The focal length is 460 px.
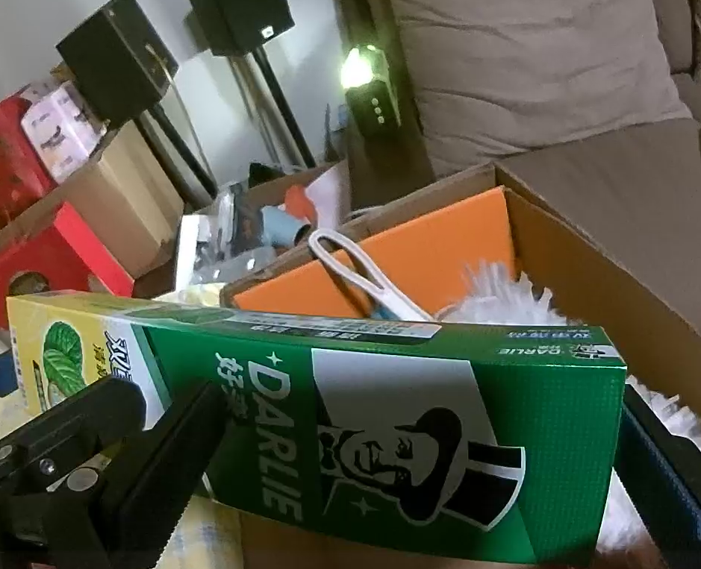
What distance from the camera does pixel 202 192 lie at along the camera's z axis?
1137 mm

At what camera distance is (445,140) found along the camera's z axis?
0.741m

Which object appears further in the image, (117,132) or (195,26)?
(195,26)

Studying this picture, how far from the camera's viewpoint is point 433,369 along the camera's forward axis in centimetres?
9.5

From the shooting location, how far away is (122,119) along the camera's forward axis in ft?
2.551

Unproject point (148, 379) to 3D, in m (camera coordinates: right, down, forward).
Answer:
(-0.063, 0.030, 0.131)

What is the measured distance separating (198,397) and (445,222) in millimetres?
278

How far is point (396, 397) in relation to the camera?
0.324 feet

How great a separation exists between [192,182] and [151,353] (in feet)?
3.552

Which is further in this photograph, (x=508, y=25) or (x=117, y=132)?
(x=117, y=132)

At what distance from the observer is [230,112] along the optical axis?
1085 millimetres

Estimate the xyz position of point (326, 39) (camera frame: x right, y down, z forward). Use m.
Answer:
(-0.072, -0.582, 0.990)

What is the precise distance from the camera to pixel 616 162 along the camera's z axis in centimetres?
64.2

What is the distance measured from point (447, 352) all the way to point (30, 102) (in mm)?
939

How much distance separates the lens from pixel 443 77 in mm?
703

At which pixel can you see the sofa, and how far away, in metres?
(646, 130), 0.668 metres

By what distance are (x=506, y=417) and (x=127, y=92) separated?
34.64 inches

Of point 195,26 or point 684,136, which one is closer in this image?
point 684,136

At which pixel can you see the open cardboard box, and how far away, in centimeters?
(661, 309), 20.8 centimeters
